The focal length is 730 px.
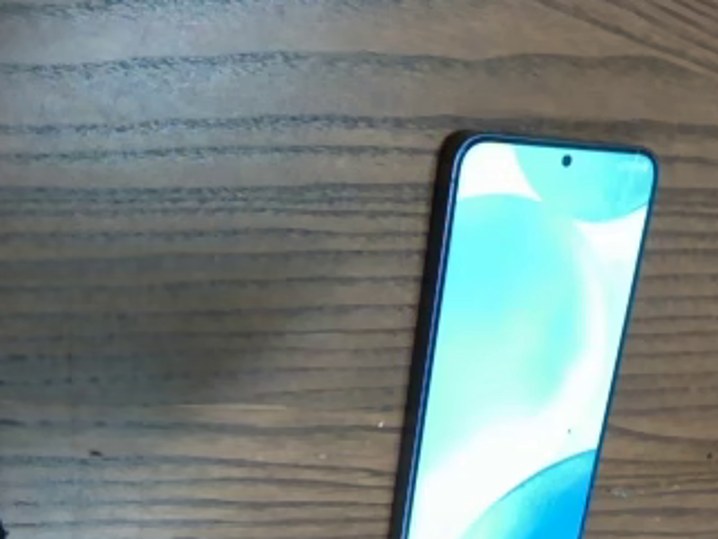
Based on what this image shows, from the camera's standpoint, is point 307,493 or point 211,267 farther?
point 307,493

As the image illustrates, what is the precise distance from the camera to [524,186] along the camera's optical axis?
0.20m

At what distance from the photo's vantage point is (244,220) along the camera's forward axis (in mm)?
178

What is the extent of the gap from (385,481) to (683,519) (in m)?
0.15

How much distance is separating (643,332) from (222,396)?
0.491ft

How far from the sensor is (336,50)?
177 mm

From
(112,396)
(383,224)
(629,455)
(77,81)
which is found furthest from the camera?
(629,455)

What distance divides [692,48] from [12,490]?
9.07 inches

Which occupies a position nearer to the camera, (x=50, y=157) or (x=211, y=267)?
(x=50, y=157)

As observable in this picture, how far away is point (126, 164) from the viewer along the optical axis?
162mm

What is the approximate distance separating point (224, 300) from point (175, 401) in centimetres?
2.8

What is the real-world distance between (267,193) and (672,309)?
158 millimetres

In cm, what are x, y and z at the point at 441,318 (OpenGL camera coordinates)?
(2.3, -1.4, -20.1)

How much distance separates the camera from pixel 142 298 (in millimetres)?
172

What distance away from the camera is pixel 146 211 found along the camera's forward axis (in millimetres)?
167

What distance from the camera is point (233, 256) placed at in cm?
17.9

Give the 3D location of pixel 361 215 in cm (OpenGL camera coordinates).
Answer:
(0.1, 1.4, -19.2)

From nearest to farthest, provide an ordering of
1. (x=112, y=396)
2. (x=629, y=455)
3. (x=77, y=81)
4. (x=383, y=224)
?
(x=77, y=81) < (x=112, y=396) < (x=383, y=224) < (x=629, y=455)

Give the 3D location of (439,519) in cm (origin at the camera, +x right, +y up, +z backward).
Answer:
(2.5, -7.7, -22.1)

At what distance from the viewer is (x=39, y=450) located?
17.0 cm

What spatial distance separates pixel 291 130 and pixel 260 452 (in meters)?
0.09

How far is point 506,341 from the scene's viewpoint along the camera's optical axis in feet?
0.70

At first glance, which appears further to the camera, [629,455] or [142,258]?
[629,455]
